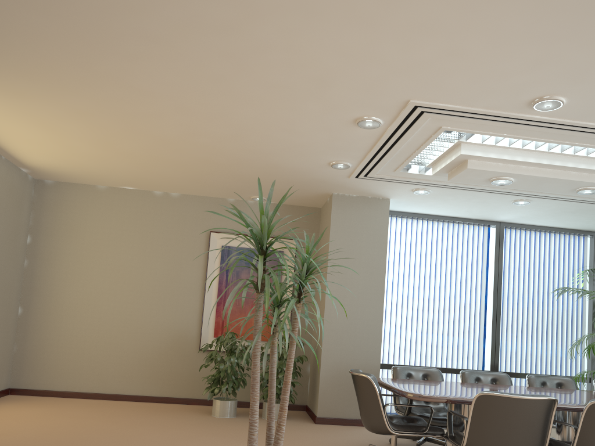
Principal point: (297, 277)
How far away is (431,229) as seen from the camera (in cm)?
781

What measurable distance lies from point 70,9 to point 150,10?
1.64 feet

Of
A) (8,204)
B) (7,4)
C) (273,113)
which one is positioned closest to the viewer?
(7,4)

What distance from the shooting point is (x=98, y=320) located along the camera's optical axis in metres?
7.27

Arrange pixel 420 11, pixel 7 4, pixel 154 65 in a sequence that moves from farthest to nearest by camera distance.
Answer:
1. pixel 154 65
2. pixel 7 4
3. pixel 420 11

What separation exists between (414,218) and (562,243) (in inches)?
95.2

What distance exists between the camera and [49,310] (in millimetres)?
7204

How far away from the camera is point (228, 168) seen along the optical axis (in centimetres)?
610

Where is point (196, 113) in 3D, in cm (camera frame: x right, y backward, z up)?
(-89, -454, 145)

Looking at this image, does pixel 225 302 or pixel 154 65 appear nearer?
pixel 154 65

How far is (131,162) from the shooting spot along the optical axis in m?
6.18

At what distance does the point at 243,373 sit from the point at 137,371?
5.44 feet

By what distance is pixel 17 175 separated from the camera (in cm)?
675

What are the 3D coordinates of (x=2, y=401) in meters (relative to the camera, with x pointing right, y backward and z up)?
(-3.75, -6.51, -1.58)

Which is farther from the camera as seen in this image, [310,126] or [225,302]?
[225,302]

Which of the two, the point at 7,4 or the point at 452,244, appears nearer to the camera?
the point at 7,4

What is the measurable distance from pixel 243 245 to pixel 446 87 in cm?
439

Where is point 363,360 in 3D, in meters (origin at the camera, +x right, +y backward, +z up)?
(0.87, -6.73, -1.09)

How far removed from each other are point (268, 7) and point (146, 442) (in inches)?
157

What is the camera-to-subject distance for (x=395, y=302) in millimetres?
7642

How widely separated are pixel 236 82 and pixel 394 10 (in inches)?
56.1

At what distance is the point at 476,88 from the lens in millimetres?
3702

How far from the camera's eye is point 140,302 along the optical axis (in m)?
7.36
